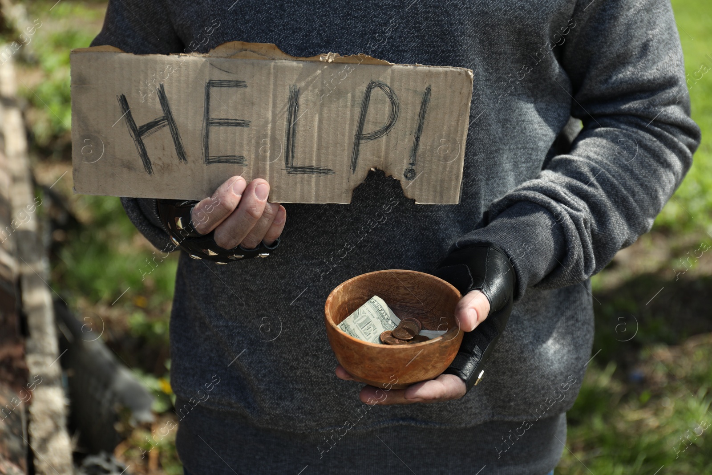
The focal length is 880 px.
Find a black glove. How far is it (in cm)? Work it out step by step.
Pixel: (498, 294)
Endpoints: (468, 389), (484, 243)
Apparent span = √((484 - 468)² + (389 - 243)²) = 147 px
Real span ≈ 14.4 cm
Depth = focal length × real span / apparent span = 880 × 14.4 / 147 = 86.2 cm
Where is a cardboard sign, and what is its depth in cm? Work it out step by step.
Pixel: (265, 124)
Endpoints: (74, 119), (467, 127)
Apparent span = √((467 - 74)² + (127 - 119)²) = 393 px
Real span ≈ 38.8 cm
Depth = focal length × real span / apparent span = 880 × 38.8 / 393 = 86.9 cm
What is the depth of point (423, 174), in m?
0.873
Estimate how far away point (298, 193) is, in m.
0.877
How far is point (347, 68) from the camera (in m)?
0.849
